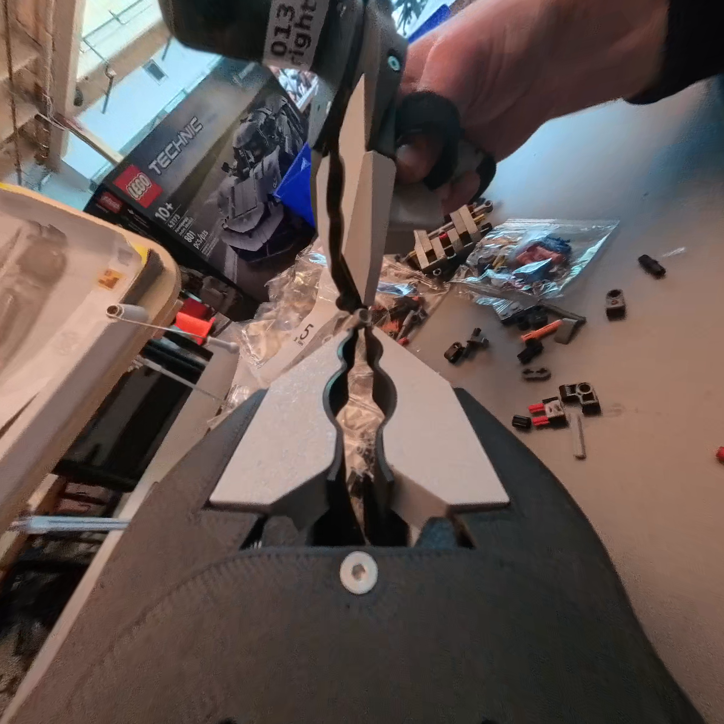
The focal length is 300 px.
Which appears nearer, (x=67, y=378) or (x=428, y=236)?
(x=67, y=378)

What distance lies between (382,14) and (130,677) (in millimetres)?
215

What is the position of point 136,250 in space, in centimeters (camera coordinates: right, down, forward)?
(-18.5, -9.1, 24.9)

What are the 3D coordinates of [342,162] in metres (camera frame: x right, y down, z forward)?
(-0.010, -0.099, 0.151)

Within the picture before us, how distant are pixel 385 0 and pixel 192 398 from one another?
1.889ft

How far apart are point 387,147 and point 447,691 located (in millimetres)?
165

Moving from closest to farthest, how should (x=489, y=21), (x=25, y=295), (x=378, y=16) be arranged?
(x=378, y=16) < (x=489, y=21) < (x=25, y=295)

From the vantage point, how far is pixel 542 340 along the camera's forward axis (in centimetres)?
19.6

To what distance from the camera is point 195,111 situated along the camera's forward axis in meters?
0.442

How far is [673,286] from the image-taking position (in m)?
0.164

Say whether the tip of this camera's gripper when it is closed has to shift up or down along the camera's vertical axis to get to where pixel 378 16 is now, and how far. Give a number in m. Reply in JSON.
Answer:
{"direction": "up", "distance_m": 0.131}

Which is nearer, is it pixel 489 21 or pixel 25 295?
pixel 489 21

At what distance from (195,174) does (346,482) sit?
1.571ft

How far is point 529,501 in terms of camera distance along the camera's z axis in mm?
63

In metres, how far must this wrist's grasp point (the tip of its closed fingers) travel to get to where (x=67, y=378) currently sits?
0.220

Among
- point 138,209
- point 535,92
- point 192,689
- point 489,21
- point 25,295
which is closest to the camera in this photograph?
point 192,689

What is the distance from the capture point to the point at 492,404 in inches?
7.67

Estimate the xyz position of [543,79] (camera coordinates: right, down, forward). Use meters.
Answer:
(0.100, -0.157, 0.168)

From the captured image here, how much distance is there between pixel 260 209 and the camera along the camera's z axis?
1.686ft

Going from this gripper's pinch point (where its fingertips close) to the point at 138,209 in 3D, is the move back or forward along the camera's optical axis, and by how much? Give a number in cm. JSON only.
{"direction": "forward", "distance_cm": 23.6}

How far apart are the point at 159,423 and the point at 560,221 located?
1.347m

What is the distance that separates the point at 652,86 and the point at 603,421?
0.197 meters

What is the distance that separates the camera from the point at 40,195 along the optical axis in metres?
0.257

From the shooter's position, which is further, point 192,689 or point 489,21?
point 489,21

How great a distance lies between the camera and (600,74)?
0.170m

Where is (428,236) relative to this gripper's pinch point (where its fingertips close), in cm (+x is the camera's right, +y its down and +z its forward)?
(6.3, -10.4, 13.7)

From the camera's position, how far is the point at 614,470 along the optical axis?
0.142 meters
